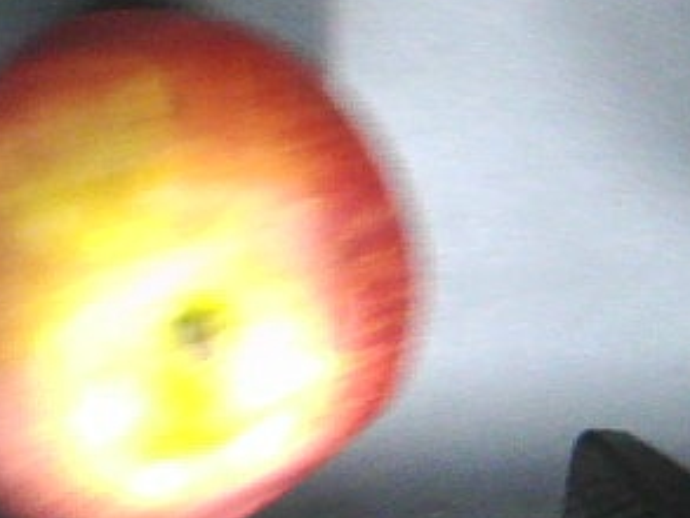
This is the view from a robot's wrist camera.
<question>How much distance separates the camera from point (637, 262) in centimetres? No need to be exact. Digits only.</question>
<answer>24</answer>
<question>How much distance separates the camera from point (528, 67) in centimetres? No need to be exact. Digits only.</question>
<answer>22</answer>
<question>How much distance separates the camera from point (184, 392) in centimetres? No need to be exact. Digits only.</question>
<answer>14</answer>
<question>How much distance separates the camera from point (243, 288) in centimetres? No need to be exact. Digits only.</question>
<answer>14</answer>
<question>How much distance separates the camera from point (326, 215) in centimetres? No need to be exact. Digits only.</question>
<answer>14</answer>
